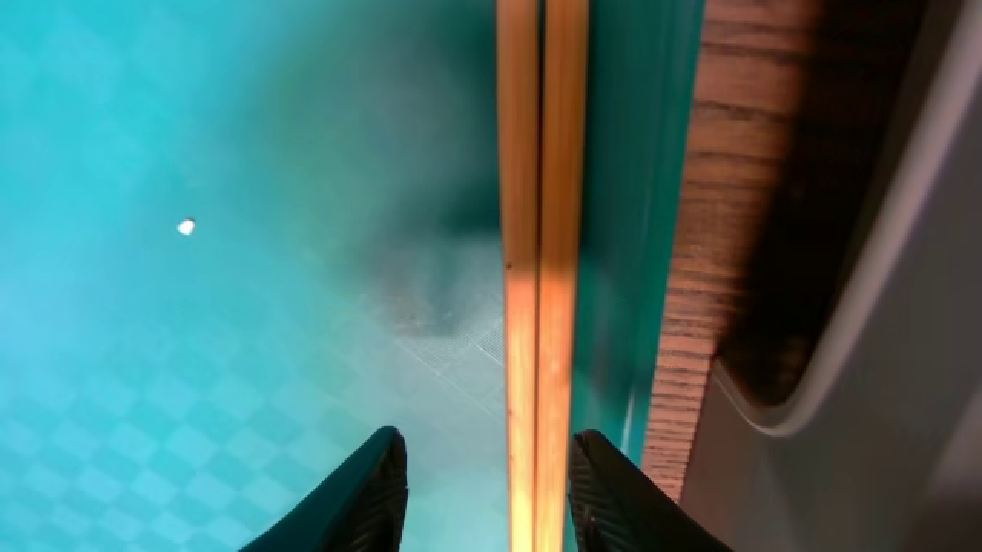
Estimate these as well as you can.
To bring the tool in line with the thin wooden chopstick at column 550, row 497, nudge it right.
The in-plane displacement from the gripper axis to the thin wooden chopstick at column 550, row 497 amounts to 0.6in to the right and 1.4in down.
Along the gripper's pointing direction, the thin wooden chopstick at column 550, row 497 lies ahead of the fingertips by 0.8in.
